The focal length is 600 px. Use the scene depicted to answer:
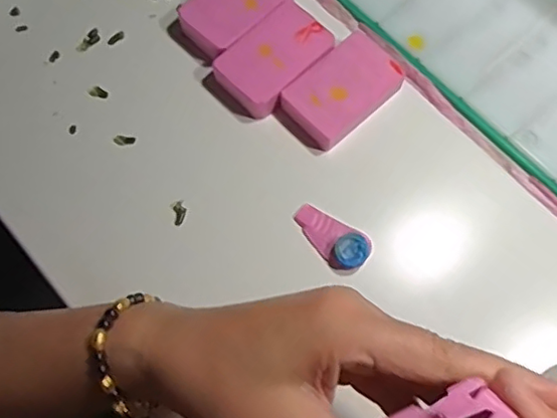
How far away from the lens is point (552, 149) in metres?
0.367

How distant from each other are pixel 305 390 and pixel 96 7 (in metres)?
0.315

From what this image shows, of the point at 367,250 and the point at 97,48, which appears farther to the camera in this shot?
the point at 97,48

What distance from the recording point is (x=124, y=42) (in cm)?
40.7

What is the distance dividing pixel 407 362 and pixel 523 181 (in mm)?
202

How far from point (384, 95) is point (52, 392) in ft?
0.827

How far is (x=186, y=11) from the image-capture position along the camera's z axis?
39.8 centimetres

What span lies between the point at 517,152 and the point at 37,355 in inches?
11.62

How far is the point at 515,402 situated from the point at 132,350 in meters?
0.146

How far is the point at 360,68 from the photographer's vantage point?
371 mm

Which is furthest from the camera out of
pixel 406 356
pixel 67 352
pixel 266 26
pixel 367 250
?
pixel 266 26

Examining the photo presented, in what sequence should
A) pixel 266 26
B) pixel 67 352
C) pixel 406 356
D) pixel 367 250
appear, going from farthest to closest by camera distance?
pixel 266 26, pixel 367 250, pixel 67 352, pixel 406 356

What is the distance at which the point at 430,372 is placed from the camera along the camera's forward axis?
0.214 m

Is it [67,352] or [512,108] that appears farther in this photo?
[512,108]

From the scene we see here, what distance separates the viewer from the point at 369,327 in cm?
21.5

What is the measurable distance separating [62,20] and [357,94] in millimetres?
212

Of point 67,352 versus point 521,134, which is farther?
point 521,134

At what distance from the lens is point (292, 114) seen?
0.375m

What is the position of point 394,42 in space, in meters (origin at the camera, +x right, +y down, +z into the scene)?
(0.077, -0.110, 0.394)

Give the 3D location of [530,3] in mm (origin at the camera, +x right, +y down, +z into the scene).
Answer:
(168, -137, 398)

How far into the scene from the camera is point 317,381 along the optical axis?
224 mm

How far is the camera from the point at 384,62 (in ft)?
1.225

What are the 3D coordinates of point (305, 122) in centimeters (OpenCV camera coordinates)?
(1.7, -5.4, 37.0)
